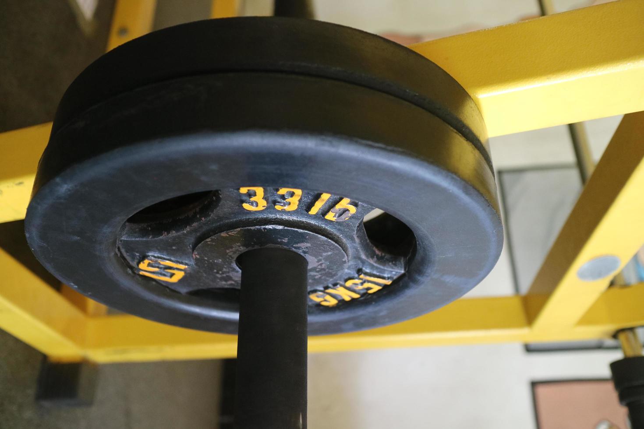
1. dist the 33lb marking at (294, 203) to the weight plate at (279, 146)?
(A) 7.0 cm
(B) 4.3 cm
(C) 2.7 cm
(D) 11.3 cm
(D)
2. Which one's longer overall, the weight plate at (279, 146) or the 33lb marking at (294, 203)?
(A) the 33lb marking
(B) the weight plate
(B)
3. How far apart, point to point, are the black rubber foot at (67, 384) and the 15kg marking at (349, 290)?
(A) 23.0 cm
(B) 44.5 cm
(B)
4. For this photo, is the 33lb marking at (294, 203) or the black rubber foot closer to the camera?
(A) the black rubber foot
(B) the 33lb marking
(B)
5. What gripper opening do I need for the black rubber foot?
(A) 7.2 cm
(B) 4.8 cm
(A)
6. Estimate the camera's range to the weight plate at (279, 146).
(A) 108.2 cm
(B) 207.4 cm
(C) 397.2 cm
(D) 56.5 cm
(D)
